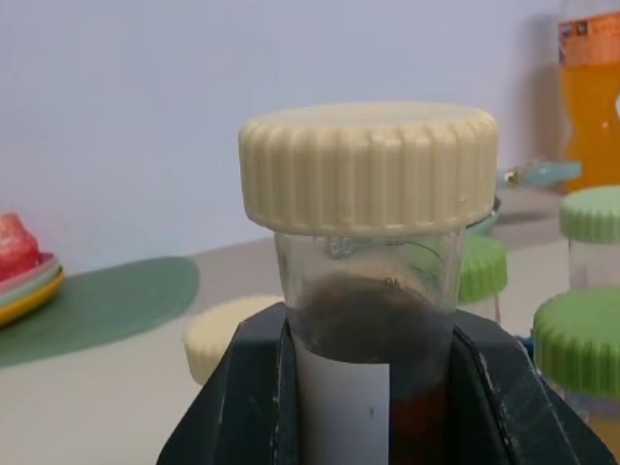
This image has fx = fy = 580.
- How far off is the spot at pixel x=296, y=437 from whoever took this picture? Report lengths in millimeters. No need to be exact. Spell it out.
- seventy-nine millimetres
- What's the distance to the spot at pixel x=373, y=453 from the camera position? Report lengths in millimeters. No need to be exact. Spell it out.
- seventy-six millimetres
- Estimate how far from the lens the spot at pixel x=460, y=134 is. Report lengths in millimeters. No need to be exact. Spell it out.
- sixty-seven millimetres
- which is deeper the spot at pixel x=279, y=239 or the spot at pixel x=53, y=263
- the spot at pixel x=53, y=263
